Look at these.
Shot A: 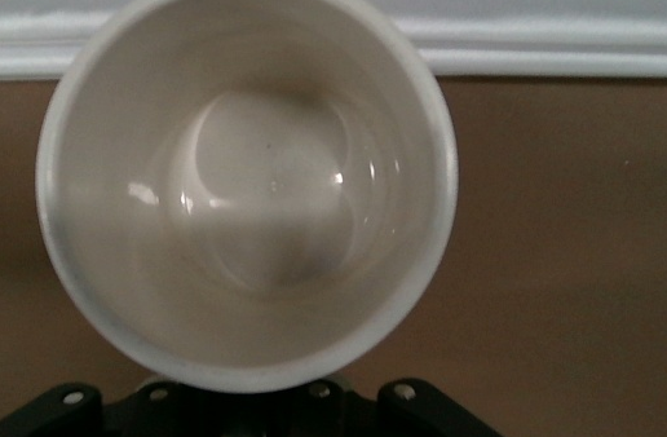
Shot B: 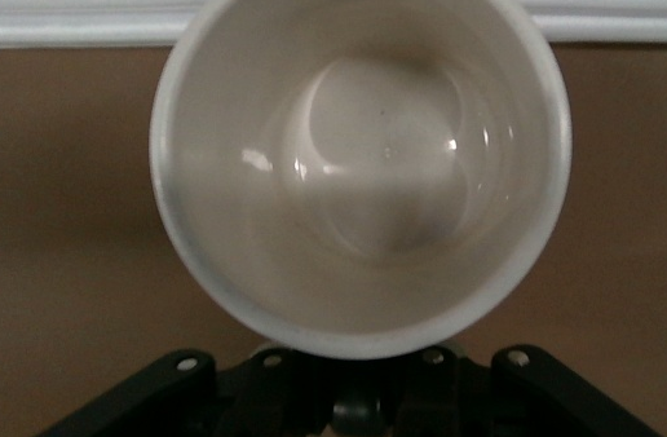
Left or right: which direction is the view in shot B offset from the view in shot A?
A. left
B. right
A
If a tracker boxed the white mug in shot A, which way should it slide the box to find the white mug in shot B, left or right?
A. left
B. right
B
